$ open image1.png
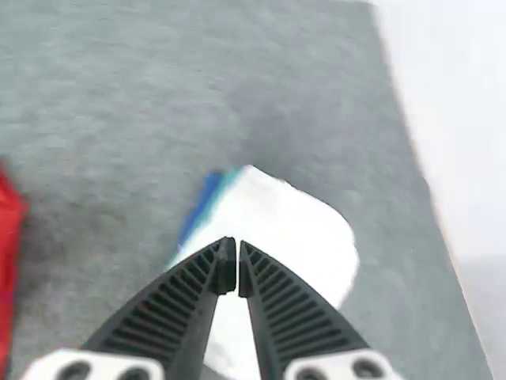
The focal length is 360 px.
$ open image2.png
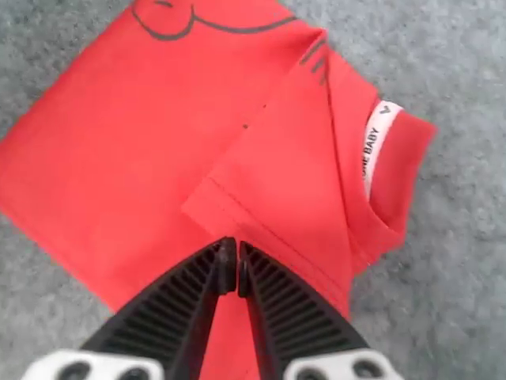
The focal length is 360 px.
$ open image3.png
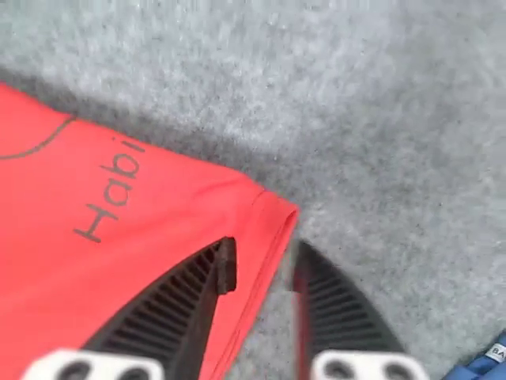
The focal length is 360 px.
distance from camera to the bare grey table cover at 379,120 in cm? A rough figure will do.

20cm

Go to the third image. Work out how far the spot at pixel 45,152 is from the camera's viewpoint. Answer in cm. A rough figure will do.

18cm

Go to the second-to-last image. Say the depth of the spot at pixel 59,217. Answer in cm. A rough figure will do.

16cm

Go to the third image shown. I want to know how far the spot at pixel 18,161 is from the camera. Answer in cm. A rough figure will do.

18cm

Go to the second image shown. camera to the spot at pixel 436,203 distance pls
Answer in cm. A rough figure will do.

19cm

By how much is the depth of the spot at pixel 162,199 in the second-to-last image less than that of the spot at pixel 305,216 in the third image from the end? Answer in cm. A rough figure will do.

16cm

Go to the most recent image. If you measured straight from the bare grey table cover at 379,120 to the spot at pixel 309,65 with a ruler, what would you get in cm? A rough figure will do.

5cm

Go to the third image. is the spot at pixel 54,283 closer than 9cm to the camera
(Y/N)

N

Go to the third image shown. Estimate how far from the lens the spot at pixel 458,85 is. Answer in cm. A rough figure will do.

20cm

